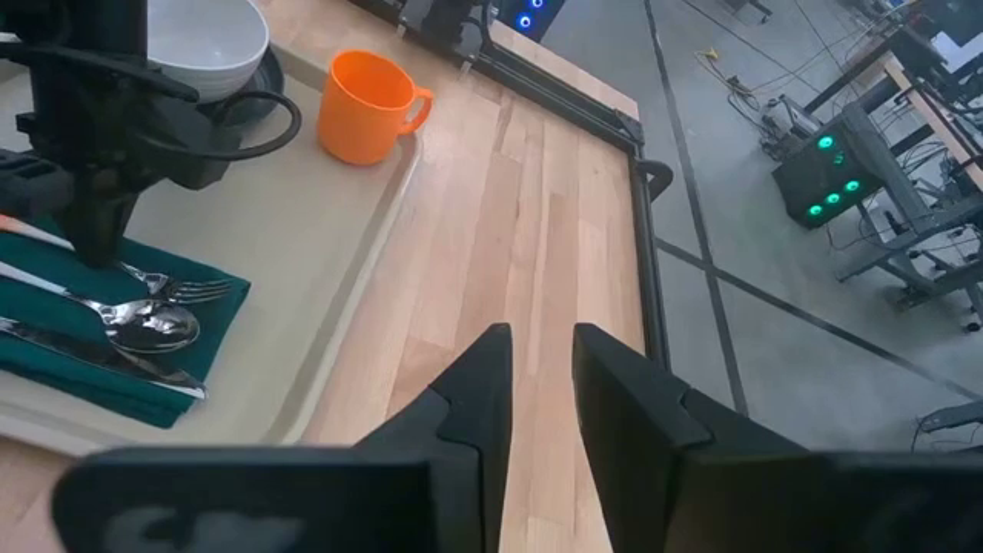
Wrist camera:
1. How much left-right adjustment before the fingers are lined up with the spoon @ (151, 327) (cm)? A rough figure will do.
left by 25
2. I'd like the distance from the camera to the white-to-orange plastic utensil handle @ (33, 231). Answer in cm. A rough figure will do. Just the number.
35
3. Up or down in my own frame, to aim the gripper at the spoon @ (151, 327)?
down
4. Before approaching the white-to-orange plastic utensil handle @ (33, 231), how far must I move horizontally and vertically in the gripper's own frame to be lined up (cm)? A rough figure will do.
left by 34, down by 4
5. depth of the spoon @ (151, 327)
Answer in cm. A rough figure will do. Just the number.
35
